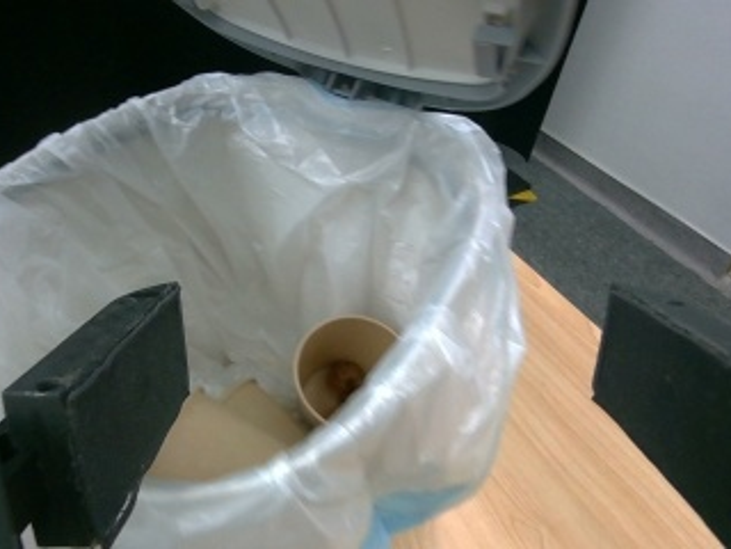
The scene depth at the spot at column 535, row 186 is 166.4 cm.
The spot at column 572, row 300 sits 131.5 cm from the camera.
The spot at column 348, row 355 and the spot at column 110, row 280 differ in depth, and the closer of them is the spot at column 110, row 280.
The spot at column 553, row 30 lies at roughly 15.1 cm from the camera.
Measured from the camera, the spot at column 314, row 472 is 12.4 cm away.
